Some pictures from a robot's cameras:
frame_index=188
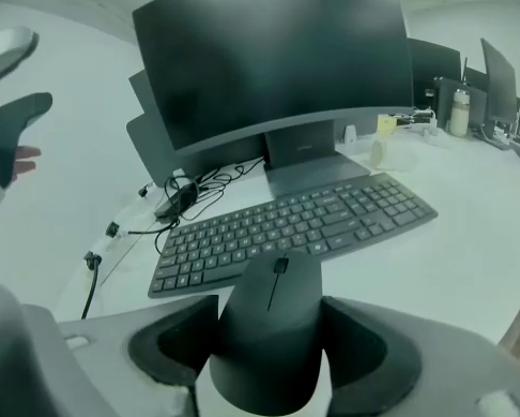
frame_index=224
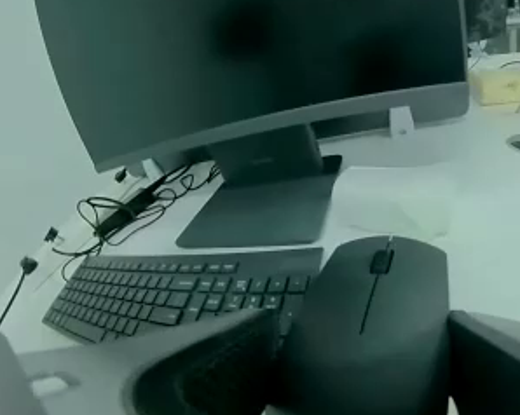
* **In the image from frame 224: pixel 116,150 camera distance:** 39.9cm.
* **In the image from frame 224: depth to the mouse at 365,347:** 8.4cm.
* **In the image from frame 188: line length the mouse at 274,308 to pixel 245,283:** 2.7cm.
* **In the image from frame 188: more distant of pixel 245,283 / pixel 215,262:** Pixel 215,262.
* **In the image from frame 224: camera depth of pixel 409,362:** 7.4cm.
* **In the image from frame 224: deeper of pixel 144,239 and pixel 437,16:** Pixel 144,239.
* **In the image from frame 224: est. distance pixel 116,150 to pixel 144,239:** 14.8cm.
